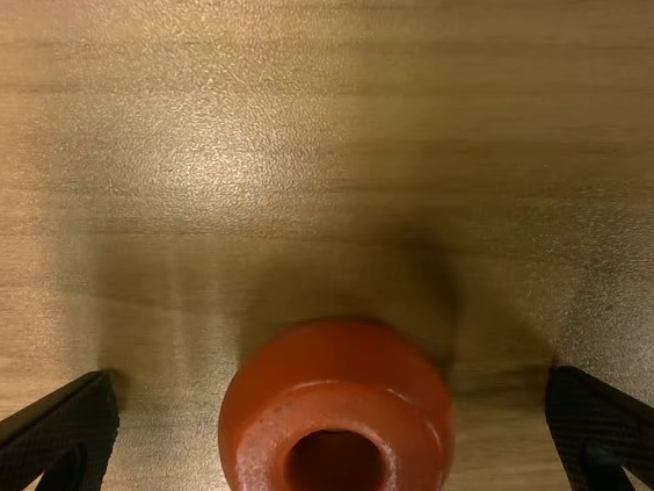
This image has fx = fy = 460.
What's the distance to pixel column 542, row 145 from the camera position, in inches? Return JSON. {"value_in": 3.1}
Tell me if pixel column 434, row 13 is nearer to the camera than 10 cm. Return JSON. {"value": true}
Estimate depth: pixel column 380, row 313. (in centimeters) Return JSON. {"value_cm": 8.9}
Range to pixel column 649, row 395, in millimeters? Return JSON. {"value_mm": 95}
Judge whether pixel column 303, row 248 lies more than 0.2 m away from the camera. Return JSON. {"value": false}
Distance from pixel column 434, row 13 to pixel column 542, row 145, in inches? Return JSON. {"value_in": 1.2}
